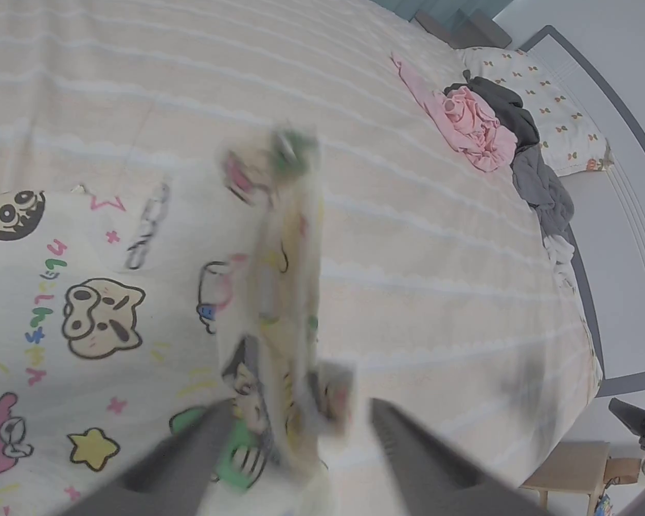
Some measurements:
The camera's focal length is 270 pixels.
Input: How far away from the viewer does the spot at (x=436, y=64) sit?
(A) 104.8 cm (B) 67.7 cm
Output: B
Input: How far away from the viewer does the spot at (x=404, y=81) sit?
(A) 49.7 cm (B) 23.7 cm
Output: A
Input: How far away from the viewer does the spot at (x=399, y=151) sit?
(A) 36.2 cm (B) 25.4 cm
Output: A
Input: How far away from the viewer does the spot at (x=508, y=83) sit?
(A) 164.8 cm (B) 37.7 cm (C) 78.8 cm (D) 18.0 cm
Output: C
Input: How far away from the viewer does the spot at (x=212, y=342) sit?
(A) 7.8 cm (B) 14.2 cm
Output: B
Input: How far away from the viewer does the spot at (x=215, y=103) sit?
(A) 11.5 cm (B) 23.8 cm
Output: B
